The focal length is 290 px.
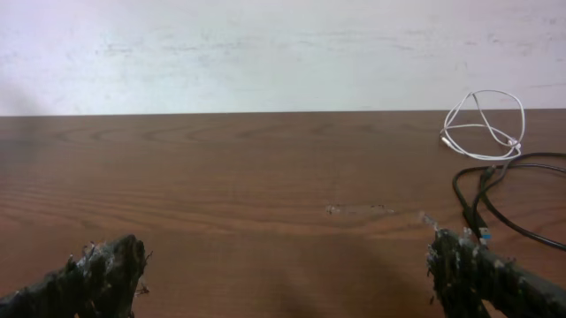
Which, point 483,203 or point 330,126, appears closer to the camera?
point 483,203

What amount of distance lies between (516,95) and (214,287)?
645mm

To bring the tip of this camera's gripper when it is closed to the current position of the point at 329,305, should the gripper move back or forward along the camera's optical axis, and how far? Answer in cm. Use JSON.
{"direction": "forward", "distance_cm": 15.6}

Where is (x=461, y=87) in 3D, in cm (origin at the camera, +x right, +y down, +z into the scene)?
(35.5, -13.9, 55.8)

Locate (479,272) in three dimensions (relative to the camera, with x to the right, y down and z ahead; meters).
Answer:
(0.050, 0.029, 0.071)

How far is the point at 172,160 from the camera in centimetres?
47.5

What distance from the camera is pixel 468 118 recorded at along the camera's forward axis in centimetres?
54.4

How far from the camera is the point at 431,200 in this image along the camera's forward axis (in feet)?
1.168

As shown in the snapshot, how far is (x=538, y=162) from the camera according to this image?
1.353 ft

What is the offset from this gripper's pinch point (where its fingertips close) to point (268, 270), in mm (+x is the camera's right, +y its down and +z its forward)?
(-12, 77, 189)

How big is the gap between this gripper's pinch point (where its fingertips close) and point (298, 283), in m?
0.196

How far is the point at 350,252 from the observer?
297 mm

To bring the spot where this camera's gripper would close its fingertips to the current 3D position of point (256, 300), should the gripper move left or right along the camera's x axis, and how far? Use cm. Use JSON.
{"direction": "left", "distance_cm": 2.1}

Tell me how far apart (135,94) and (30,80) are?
0.244 metres

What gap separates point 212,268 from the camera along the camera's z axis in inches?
11.46

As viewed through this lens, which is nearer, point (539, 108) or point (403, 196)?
point (403, 196)

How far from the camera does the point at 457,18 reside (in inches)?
19.70

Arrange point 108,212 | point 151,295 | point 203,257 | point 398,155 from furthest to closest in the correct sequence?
point 398,155
point 108,212
point 203,257
point 151,295

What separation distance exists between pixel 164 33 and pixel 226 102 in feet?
0.582

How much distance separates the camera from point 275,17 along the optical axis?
523 mm

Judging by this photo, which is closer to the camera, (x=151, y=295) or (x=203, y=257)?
(x=151, y=295)

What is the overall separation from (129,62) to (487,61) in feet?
2.306

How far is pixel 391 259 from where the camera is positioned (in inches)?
11.29

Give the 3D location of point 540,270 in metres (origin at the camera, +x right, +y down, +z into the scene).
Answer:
(0.243, 0.105, 0.265)

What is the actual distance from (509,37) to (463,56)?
7.6cm

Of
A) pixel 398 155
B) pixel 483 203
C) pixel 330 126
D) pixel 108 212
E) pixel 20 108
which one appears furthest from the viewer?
pixel 20 108

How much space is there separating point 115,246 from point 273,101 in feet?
1.780
